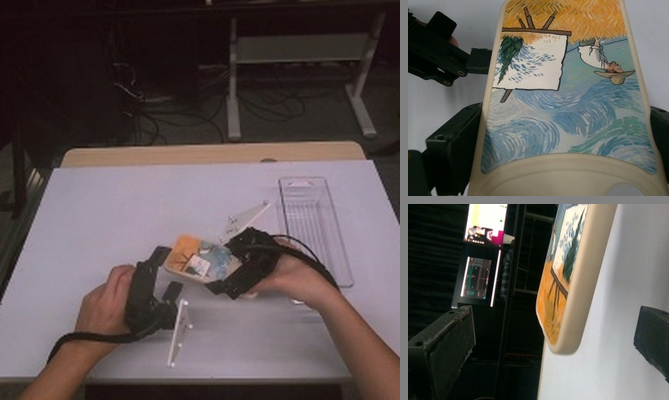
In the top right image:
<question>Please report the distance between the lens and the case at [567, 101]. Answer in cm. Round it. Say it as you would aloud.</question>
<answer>Seven centimetres</answer>
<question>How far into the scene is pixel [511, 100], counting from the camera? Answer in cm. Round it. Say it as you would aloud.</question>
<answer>Eight centimetres</answer>
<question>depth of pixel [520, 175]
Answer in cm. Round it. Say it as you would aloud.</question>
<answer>Six centimetres</answer>
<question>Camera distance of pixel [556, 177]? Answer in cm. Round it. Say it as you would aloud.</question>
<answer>Six centimetres</answer>
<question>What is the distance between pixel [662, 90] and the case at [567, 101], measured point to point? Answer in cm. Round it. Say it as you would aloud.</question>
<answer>Sixteen centimetres</answer>
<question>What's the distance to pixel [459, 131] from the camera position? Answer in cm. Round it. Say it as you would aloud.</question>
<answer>Six centimetres</answer>
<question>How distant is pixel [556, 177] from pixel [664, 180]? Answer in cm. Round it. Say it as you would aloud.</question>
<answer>Four centimetres</answer>
